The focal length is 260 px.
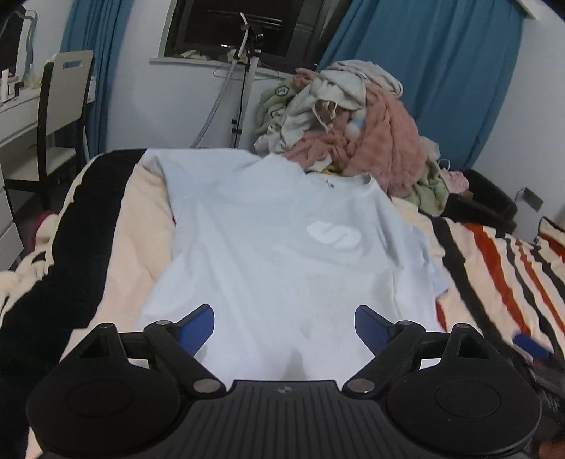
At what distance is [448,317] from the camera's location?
1.458 feet

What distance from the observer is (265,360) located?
0.892 feet

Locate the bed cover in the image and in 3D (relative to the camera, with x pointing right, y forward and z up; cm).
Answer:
(500, 268), at (67.2, 62.3, -6.8)

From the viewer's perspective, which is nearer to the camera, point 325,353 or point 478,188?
point 325,353

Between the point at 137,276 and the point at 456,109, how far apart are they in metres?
2.076

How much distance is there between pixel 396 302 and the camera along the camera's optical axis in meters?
0.401

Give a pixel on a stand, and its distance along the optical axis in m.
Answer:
(249, 79), 1.071 m

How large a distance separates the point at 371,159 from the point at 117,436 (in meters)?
1.138

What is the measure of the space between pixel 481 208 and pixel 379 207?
0.983m

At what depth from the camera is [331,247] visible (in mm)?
464

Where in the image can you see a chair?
[66, 106]

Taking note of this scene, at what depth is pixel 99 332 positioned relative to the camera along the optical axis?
76mm

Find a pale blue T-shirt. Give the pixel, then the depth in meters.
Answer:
(268, 247), 0.422 meters

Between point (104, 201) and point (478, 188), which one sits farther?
point (478, 188)

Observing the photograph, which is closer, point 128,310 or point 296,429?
point 296,429

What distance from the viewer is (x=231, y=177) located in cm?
50.2

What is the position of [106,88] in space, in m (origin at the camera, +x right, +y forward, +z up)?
(-1.141, 1.138, 1.004)

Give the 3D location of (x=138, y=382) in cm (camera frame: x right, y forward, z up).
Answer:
(-3.9, 5.5, -3.6)

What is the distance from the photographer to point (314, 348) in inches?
12.01

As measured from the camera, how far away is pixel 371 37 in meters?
1.123

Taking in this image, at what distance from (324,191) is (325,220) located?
106 millimetres
